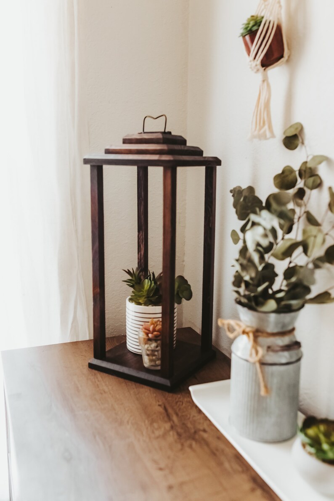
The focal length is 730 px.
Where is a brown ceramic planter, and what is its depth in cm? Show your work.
Position in the image: (271, 49)
Opposite edges: (242, 39), (283, 51)
Size in the image = √((283 − 242)² + (51 − 39)²) = 43 px
Real size ≈ 7.0 cm
Distance from the camera = focal length × real size ÷ size in the image = 730 × 7.0 ÷ 43 = 118.8 cm
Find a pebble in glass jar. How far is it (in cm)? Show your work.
Position in the image: (151, 343)
Opposite edges: (150, 319), (152, 369)
Size in the image = √((152 − 150)² + (369 − 319)²) = 50 px
Real size ≈ 9.2 cm
Distance from the camera = focal length × real size ÷ size in the image = 730 × 9.2 ÷ 50 = 134.3 cm
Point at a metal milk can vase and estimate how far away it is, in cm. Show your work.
Position in the image: (275, 377)
Opposite edges: (263, 441), (269, 314)
Size in the image = √((269 − 263)² + (441 − 314)²) = 127 px
Real size ≈ 19.6 cm
Distance from the camera = focal length × real size ÷ size in the image = 730 × 19.6 ÷ 127 = 112.7 cm
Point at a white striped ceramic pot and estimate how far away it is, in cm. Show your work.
Position in the image: (139, 320)
Opposite edges: (126, 338), (175, 304)
Size in the image = √((175 − 126)² + (338 − 304)²) = 60 px
Real size ≈ 11.6 cm
Distance from the camera = focal length × real size ÷ size in the image = 730 × 11.6 ÷ 60 = 141.1 cm
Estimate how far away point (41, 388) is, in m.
1.31
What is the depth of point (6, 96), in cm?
144.2
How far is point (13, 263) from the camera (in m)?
1.52
